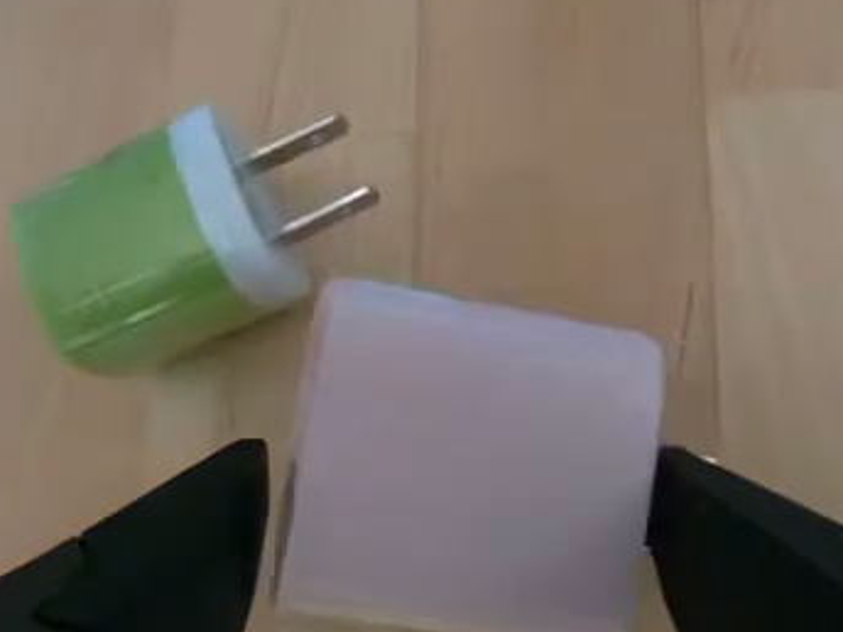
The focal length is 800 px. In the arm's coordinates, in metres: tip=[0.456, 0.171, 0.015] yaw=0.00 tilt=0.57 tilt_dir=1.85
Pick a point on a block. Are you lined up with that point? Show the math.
Block: at (471, 459)
Spot straight below the gripper: (452, 476)
Gap right in the picture ≈ 0.003 m
Gap up in the picture ≈ 0.002 m
Picture right, in the arm's axes = (cos(yaw), sin(yaw)) = (cos(0.00), sin(0.00)) = (1.000, 0.000)
Picture up, in the arm's axes = (-sin(yaw), cos(yaw)) = (0.000, 1.000)
Move = gap right × picture right + gap up × picture up = 0.003 × (1.000, 0.000) + 0.002 × (0.000, 1.000) = (0.003, 0.002) m
Target = tip + move = (0.456, 0.171) + (0.003, 0.002) = (0.459, 0.173) m
Distance to move = √(0.003² + 0.002²) = 0.004 m
Lined up (within 0.02 m)? 0.004 < 0.02, so yes
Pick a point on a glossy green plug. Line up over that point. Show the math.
Glossy green plug: at (140, 255)
Spot straight below the gripper: (452, 476)
Gap right in the picture ≈ -0.041 m
Gap up in the picture ≈ 0.030 m
Picture right, in the arm's axes = (cos(yaw), sin(yaw)) = (cos(0.00), sin(0.00)) = (1.000, 0.000)
Picture up, in the arm's axes = (-sin(yaw), cos(yaw)) = (0.000, 1.000)
Move = gap right × picture right + gap up × picture up = -0.041 × (1.000, 0.000) + 0.030 × (0.000, 1.000) = (-0.041, 0.030) m
Target = tip + move = (0.456, 0.171) + (-0.041, 0.030) = (0.415, 0.201) m
Distance to move = √((-0.041)² + 0.030²) = 0.051 m
Lined up already (within 0.02 m)? 0.051 ≥ 0.02, so no
